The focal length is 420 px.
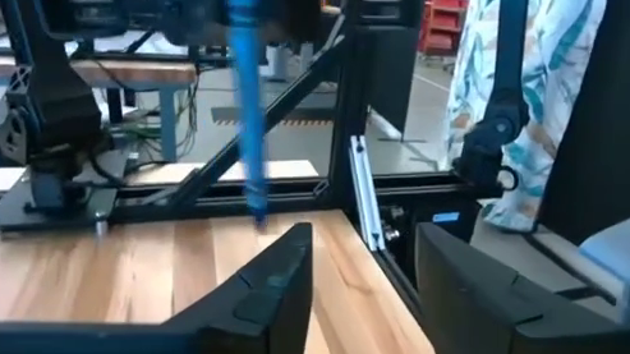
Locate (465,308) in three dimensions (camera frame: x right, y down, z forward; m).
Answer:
(0.027, 0.024, 0.074)

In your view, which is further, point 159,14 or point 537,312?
point 159,14

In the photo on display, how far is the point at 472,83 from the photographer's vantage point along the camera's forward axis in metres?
2.410

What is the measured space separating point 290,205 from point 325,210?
0.170 ft

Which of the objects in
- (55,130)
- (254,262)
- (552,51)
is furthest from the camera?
(552,51)

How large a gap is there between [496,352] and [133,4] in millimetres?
204

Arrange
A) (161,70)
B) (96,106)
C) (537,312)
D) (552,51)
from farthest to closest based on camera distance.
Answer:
1. (552,51)
2. (161,70)
3. (96,106)
4. (537,312)

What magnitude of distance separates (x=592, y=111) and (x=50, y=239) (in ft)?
6.953

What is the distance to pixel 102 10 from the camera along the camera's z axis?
0.648 ft

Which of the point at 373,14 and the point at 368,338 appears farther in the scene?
the point at 368,338

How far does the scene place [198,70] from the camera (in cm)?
153.7

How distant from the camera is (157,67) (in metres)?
1.439

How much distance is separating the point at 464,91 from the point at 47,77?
7.983ft

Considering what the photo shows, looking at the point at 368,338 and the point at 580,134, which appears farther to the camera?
the point at 580,134

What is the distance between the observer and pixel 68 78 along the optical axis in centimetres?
46.2

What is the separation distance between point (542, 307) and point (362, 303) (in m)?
0.379

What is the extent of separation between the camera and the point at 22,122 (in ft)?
1.462

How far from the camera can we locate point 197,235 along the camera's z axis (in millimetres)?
516

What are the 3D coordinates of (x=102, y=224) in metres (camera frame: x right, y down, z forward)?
(-0.249, 0.056, 0.496)

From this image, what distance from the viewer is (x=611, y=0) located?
1.697 metres

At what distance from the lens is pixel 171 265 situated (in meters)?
0.460

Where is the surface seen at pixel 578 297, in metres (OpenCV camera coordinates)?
(1.151, 0.525, 1.755)

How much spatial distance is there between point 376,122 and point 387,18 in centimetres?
344.3
